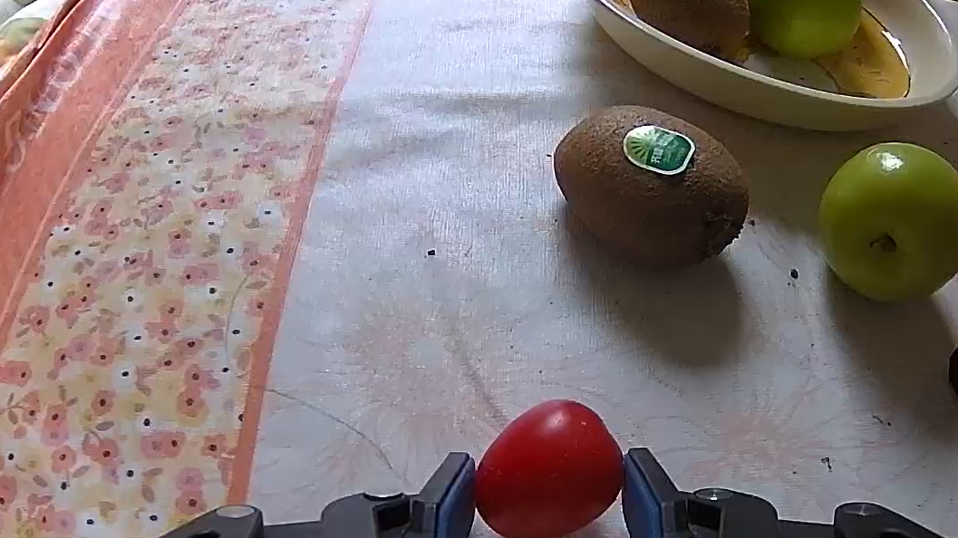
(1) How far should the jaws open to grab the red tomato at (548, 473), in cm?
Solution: 3 centimetres
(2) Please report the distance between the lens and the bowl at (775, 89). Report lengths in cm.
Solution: 23 centimetres
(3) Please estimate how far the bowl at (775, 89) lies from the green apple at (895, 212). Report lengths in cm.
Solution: 7 centimetres
